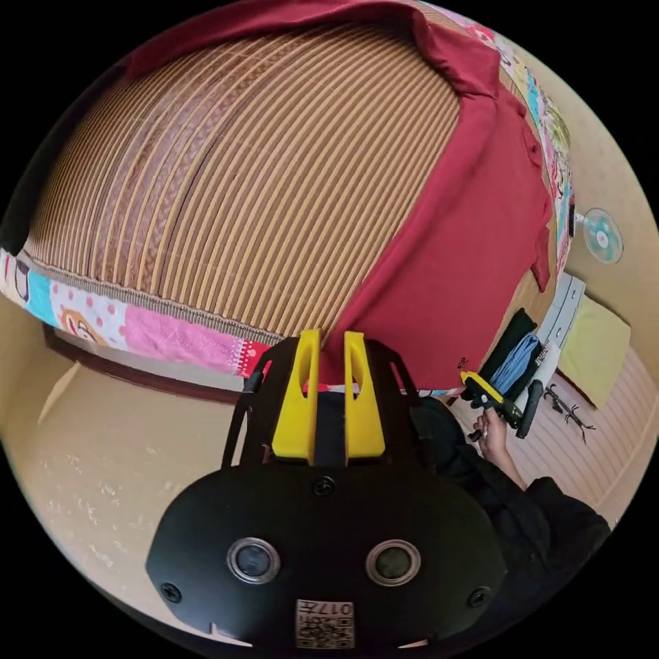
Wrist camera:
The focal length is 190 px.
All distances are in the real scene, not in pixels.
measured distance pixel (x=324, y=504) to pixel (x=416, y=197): 10.1in
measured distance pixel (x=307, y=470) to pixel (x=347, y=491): 0.5in
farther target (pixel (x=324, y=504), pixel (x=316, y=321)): pixel (x=316, y=321)
